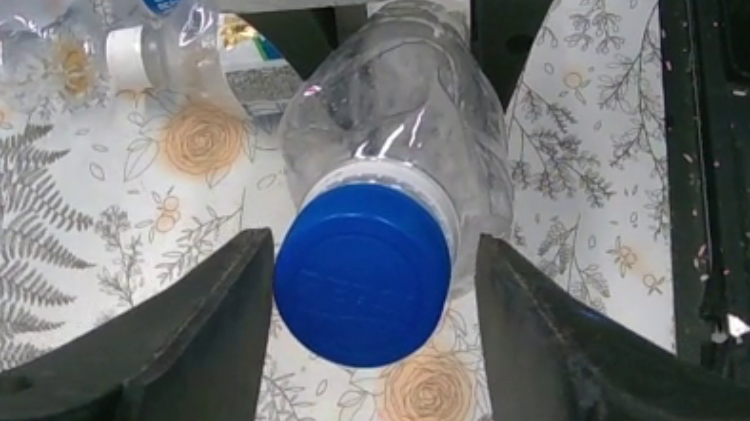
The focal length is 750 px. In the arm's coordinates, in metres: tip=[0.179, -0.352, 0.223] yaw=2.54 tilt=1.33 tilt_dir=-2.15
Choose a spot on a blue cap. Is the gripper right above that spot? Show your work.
Blue cap: pixel (364, 260)
Going straight down, the gripper lands at: (374, 251)
Offset right in the picture ≈ 0.001 m
Offset up in the picture ≈ -0.010 m
Picture right, in the arm's axes = (cos(yaw), sin(yaw)) = (cos(2.54), sin(2.54)) = (-0.824, 0.566)
Picture up, in the arm's axes = (-sin(yaw), cos(yaw)) = (-0.566, -0.824)
Move = offset right × picture right + offset up × picture up = 0.001 × (-0.824, 0.566) + (-0.010) × (-0.566, -0.824) = (0.005, 0.009) m
Goal = tip + move = (0.179, -0.352) + (0.005, 0.009) = (0.184, -0.343) m
Distance to move = √(0.005² + 0.009²) = 0.010 m
Lined up (within 0.02 m)? 0.010 < 0.02, so yes
